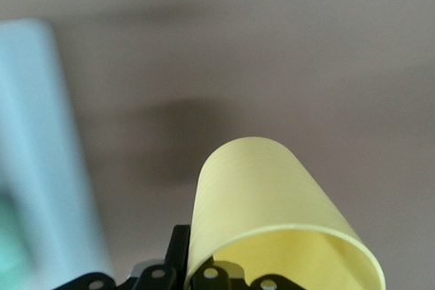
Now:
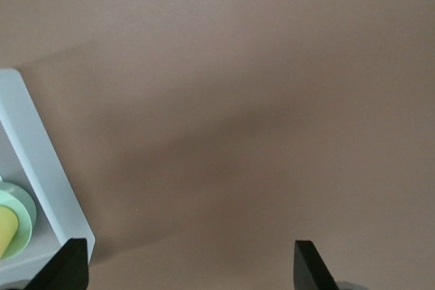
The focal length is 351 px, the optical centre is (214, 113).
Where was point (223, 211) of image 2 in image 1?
hidden
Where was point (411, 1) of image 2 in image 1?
out of view
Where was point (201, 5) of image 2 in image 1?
out of view
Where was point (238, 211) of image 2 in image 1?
hidden
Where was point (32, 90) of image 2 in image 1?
[65, 67]
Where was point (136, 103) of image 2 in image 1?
[233, 122]
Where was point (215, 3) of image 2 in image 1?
out of view
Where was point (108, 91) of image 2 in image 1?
[194, 95]
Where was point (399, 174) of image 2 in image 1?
out of view
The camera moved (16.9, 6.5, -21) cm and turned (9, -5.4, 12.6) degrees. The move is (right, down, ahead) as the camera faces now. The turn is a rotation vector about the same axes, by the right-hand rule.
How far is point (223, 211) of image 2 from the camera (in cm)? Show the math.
In image 1: hidden, so can't triangulate
Depth: about 57.3 cm
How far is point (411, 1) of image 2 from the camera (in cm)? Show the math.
In image 1: out of view, so can't triangulate
Depth: about 51.0 cm
